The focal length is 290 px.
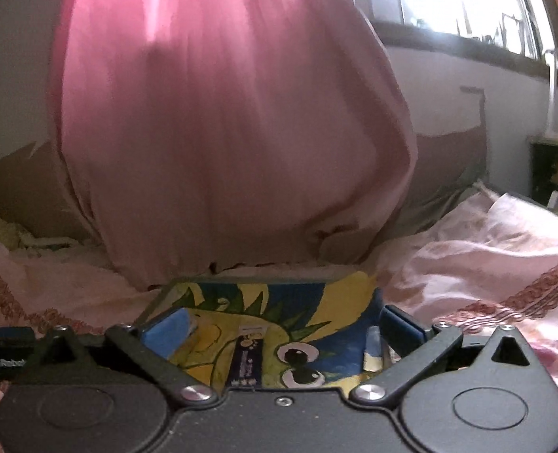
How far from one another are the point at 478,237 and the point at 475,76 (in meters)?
0.552

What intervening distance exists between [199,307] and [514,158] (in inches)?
38.95

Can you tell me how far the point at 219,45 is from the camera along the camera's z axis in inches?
21.12

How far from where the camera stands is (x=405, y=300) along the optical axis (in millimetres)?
415

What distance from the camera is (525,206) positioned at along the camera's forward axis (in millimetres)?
414

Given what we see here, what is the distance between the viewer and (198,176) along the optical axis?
0.662 meters

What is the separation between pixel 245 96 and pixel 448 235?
1.641 ft

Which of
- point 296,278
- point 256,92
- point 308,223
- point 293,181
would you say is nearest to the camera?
point 296,278

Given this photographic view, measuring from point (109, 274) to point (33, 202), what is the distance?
56.8cm

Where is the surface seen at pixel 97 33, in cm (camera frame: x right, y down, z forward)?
(-45.5, -49.0, 51.9)

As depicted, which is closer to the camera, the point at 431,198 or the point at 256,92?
the point at 256,92

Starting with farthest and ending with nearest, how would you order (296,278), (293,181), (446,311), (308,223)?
1. (308,223)
2. (293,181)
3. (296,278)
4. (446,311)

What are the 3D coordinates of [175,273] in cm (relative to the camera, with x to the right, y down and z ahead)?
(-24.4, 10.8, 66.0)

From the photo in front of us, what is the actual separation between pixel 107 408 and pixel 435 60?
92.2 cm

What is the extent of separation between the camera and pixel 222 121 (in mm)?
596

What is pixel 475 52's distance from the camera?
0.634 meters

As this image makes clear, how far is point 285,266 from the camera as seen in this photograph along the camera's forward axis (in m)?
0.678

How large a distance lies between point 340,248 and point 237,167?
0.967ft

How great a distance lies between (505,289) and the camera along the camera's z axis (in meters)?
0.342

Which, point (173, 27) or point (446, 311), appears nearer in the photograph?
point (446, 311)

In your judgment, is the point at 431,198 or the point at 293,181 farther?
the point at 431,198

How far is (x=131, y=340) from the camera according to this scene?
0.253 ft

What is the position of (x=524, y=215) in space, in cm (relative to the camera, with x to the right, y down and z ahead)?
(44.0, -2.4, 39.5)
